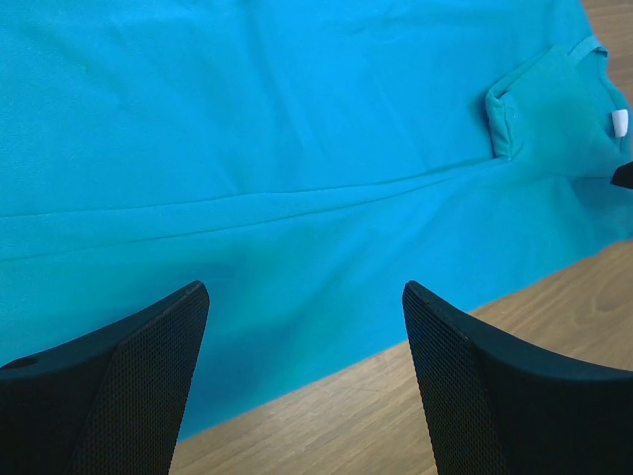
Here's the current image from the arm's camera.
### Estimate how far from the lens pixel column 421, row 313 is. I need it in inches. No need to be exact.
5 inches.

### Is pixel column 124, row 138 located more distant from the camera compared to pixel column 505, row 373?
Yes.

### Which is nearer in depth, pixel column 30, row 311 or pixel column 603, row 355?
Pixel column 30, row 311.

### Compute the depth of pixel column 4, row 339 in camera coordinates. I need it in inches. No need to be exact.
6 inches.

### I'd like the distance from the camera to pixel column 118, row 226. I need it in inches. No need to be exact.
7 inches.

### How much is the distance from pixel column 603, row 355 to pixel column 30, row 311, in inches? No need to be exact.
16 inches.

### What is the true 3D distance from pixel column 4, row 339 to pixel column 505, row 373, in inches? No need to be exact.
7 inches.

